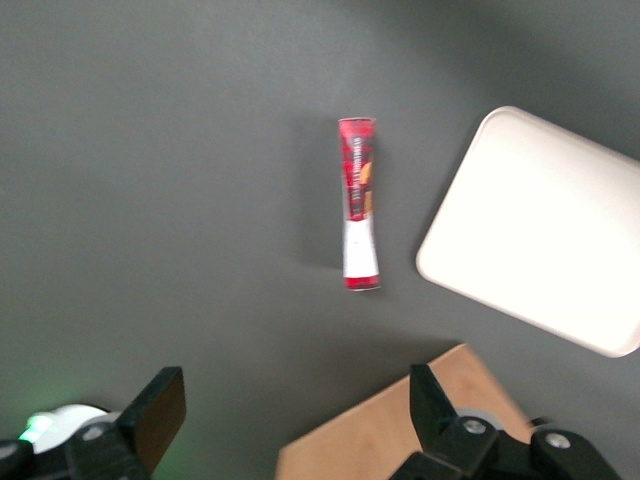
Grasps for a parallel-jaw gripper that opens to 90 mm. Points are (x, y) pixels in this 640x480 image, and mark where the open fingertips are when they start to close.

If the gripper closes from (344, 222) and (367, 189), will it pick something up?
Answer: No

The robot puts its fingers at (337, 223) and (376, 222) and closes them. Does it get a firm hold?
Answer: Yes

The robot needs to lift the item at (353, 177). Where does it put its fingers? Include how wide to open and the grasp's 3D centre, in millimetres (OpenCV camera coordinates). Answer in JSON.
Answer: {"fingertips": [[337, 207], [375, 205]], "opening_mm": 48, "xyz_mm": [42, -49, 493]}

